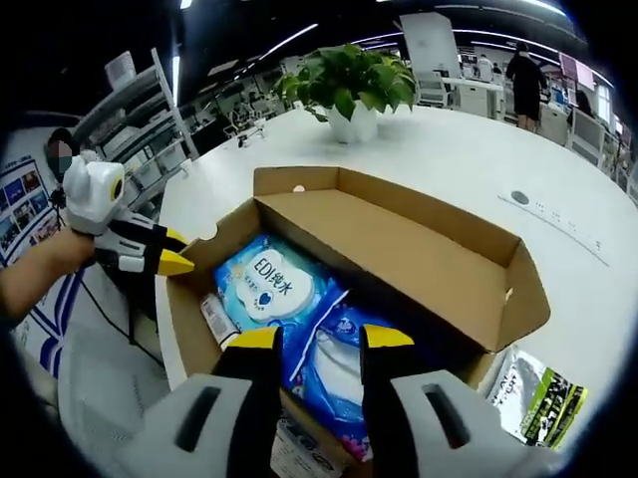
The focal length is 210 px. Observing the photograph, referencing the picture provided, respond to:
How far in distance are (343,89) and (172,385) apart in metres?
0.62

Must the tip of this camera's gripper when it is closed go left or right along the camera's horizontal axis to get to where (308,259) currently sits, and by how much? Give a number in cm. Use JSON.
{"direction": "left", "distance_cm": 2.3}

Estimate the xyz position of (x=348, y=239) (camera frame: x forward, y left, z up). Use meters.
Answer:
(0.179, -0.025, -0.003)

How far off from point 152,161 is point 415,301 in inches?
92.62

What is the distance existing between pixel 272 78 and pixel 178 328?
23.633 ft

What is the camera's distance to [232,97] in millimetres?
5032

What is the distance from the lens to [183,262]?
8.20 inches

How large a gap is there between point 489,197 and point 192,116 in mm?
6981

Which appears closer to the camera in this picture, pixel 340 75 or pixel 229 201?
pixel 340 75

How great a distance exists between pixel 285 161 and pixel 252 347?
57.3 centimetres

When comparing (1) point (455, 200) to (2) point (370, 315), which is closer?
(2) point (370, 315)

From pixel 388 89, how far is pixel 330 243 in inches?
18.27

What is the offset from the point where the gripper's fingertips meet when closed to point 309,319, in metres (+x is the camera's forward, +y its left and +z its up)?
(0.040, 0.020, -0.016)

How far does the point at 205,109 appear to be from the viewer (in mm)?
4820

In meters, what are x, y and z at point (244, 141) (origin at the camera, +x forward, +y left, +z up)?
(0.944, 0.379, 0.475)

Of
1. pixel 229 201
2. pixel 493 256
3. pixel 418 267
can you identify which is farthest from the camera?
pixel 229 201

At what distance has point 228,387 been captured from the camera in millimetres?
51

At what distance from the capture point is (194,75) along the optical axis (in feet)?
12.74

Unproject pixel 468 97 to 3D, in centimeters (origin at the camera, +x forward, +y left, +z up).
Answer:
(175.4, -192.3, 179.7)

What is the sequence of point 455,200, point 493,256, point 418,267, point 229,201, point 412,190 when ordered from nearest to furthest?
point 418,267, point 493,256, point 412,190, point 455,200, point 229,201

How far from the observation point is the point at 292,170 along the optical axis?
0.29 m

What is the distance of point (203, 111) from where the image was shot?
4819mm

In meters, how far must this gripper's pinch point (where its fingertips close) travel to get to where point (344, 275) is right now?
0.05

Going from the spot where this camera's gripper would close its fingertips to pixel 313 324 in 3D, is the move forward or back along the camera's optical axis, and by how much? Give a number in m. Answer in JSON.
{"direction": "forward", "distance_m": 0.030}

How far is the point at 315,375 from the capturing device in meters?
0.12

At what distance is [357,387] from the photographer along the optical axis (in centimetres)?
11.8

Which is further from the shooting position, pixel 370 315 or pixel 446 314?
pixel 370 315
